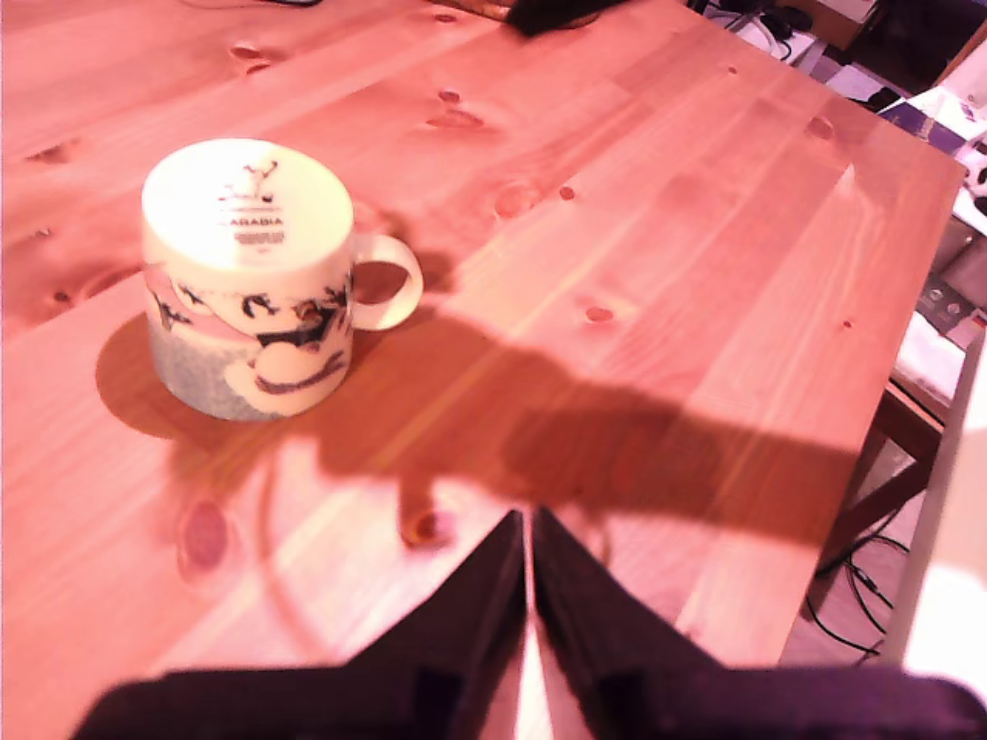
the cup camera depth	23.8 cm
the cup width estimate	10.6 cm
